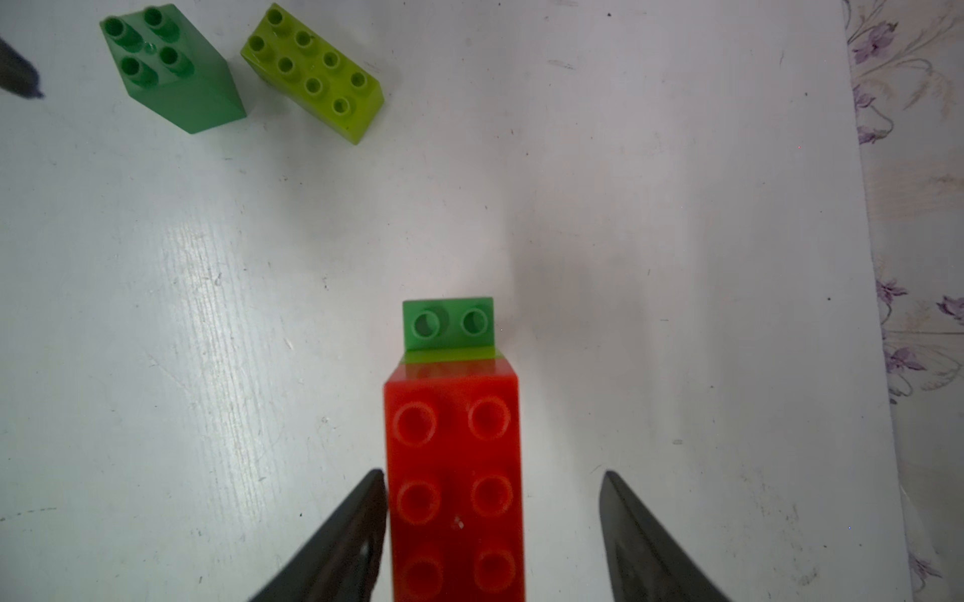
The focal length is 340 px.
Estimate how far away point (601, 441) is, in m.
0.232
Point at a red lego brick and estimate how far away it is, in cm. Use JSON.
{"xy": [450, 402], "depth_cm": 7.7}
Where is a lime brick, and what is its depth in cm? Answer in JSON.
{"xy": [296, 61], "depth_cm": 17.9}
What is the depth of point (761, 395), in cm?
25.1
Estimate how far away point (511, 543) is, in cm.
7.9
